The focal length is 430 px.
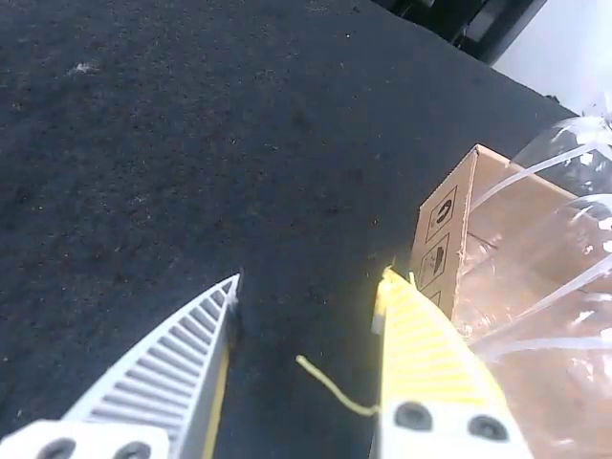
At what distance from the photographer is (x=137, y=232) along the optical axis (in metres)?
0.19

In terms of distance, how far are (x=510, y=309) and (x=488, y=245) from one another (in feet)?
0.12

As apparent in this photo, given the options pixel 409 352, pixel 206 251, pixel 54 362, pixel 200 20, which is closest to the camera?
pixel 409 352

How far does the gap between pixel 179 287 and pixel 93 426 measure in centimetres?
10.8

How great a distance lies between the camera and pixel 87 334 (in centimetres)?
15.9

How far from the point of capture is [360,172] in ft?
0.83

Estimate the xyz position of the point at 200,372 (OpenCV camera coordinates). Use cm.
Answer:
(-2.0, 3.2, 9.3)

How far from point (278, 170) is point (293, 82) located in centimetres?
7.7

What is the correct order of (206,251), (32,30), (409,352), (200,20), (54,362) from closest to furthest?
(409,352), (54,362), (206,251), (32,30), (200,20)

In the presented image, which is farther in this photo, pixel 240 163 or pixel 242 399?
pixel 240 163

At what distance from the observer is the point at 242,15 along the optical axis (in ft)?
0.99

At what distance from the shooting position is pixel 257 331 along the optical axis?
179 mm

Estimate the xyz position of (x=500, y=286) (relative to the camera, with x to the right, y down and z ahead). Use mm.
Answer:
(109, 33, 232)

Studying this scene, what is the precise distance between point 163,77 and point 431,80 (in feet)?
0.65

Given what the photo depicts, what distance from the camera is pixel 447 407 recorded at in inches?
3.12

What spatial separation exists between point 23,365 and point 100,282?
38 mm

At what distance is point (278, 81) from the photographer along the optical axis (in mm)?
275

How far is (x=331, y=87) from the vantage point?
0.945 ft

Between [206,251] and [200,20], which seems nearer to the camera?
[206,251]

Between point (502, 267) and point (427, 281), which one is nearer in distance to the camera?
point (427, 281)

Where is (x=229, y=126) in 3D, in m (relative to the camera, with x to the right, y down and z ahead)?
(-0.037, -0.053, 0.239)

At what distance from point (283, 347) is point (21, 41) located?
0.21 meters

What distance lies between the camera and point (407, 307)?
117 mm
